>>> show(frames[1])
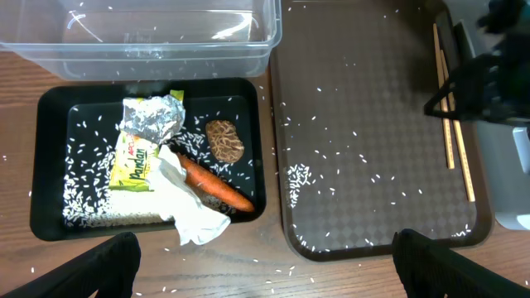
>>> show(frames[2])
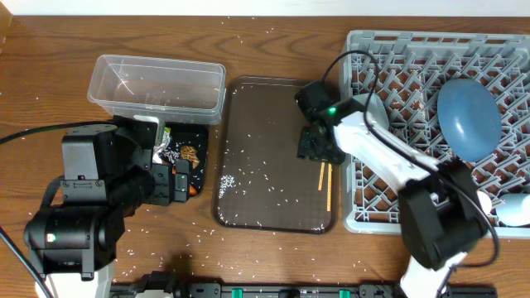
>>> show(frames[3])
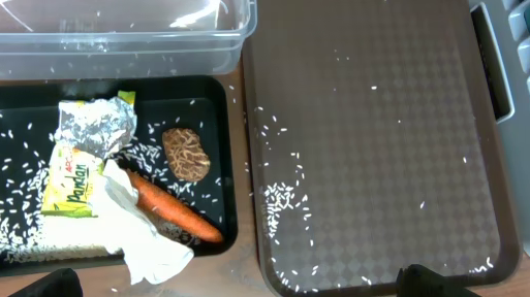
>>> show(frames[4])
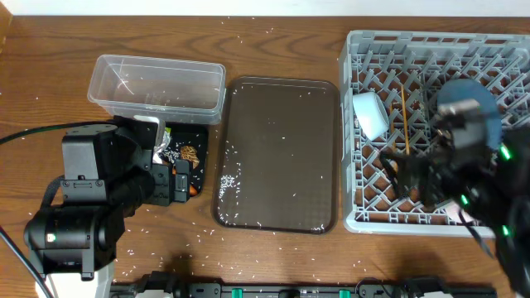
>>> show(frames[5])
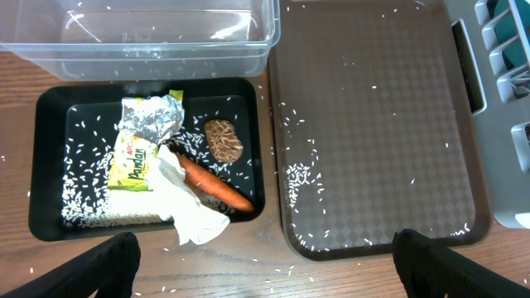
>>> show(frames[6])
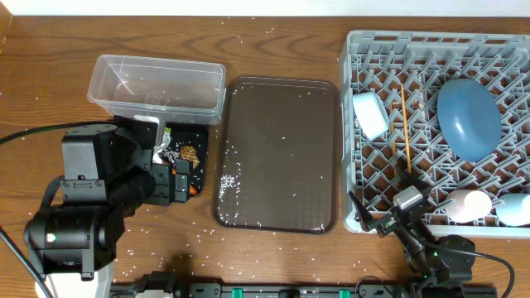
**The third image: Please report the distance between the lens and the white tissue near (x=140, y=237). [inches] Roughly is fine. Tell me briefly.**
Depth: 12 in.

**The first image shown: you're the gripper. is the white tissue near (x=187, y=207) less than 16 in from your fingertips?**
yes

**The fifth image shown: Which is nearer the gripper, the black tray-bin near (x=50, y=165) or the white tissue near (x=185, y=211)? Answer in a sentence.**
Go with the white tissue.

